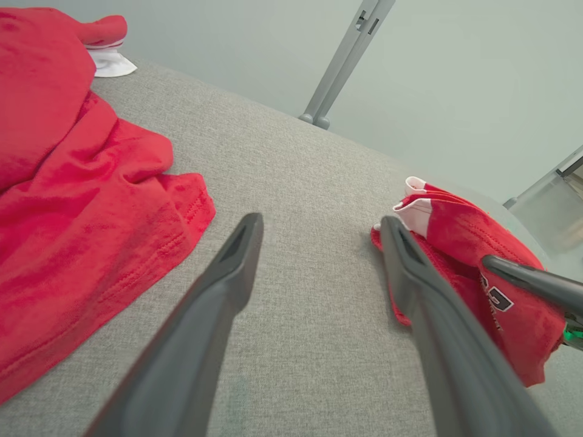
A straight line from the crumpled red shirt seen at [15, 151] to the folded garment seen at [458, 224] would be 27.6 centimetres long.
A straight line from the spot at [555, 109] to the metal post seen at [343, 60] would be 68.1 centimetres long.
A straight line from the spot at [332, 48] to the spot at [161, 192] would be 57.3 centimetres long.
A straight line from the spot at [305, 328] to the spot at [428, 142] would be 80.3 centimetres long.
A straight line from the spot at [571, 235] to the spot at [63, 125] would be 283.3 centimetres long.
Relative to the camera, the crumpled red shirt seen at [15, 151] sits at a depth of 16.2 centimetres.
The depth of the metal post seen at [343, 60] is 63.4 centimetres.
